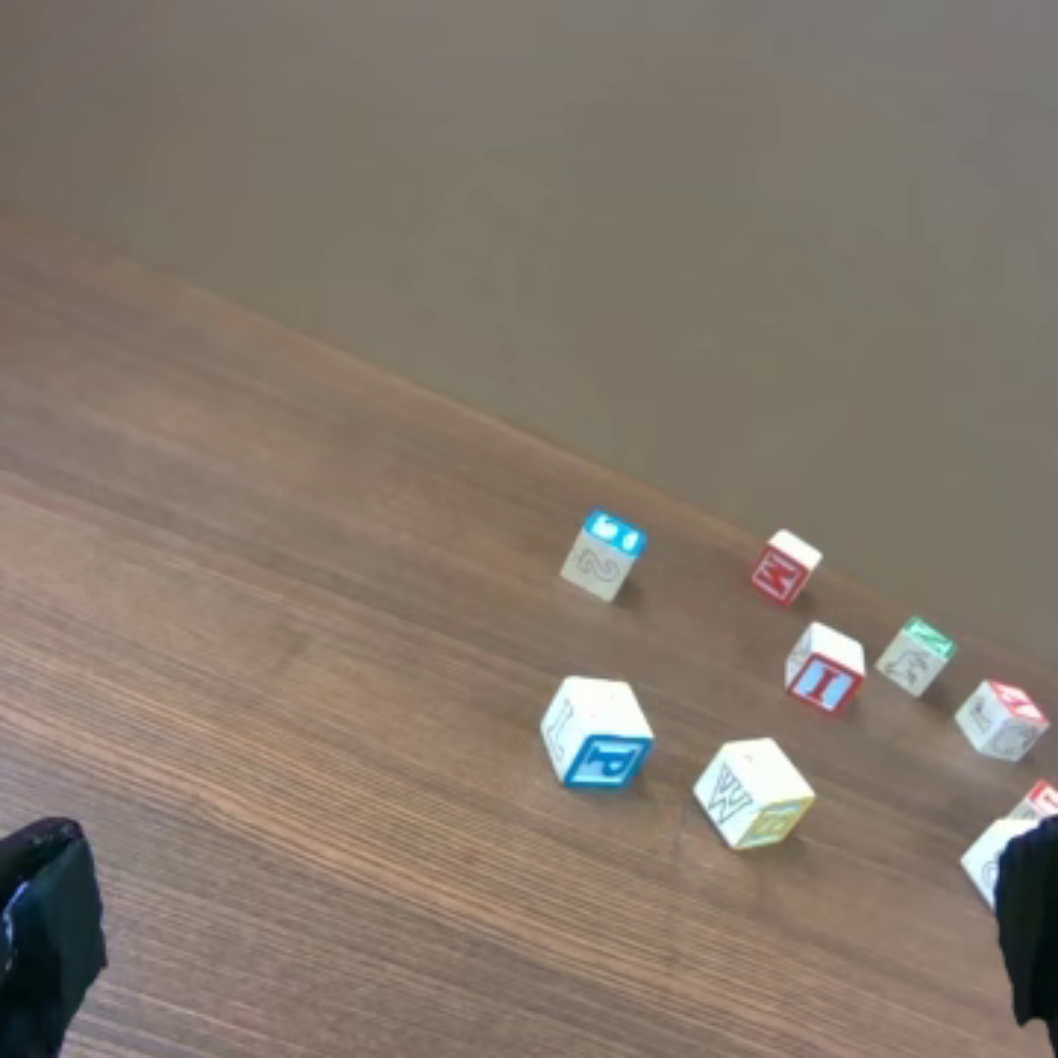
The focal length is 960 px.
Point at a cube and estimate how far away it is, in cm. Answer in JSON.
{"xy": [750, 789], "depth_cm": 36.7}
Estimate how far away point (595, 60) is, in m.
0.522
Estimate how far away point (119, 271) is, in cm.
58.1
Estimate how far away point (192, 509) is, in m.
0.416
